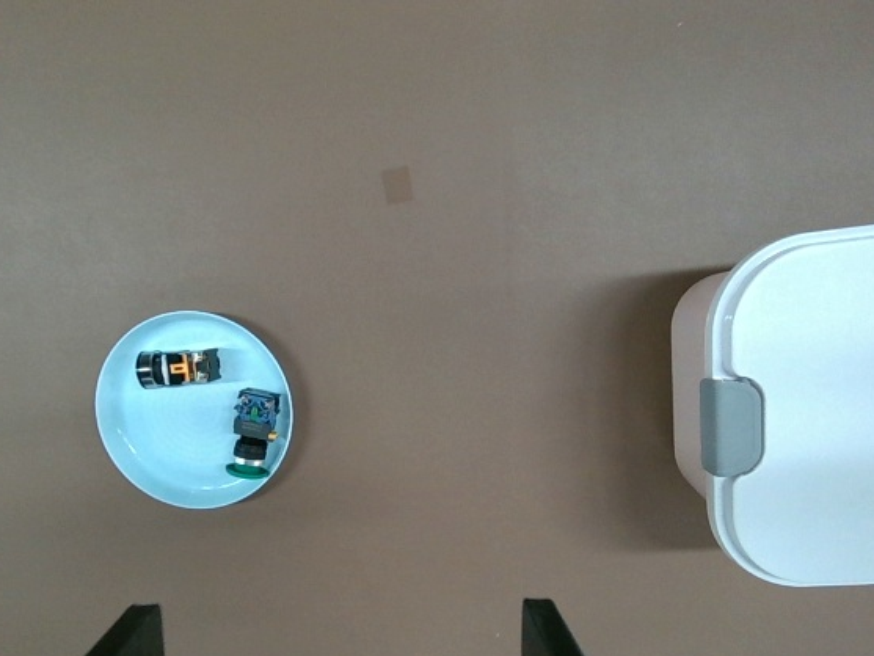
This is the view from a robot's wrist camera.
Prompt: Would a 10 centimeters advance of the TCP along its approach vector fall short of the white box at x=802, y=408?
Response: yes

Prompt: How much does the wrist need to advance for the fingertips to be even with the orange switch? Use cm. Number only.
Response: 37.4

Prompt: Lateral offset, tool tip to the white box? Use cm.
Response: right: 27.7

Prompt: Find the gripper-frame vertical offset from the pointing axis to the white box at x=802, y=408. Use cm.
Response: up: 2.7

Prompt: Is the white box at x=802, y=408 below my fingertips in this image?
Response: no

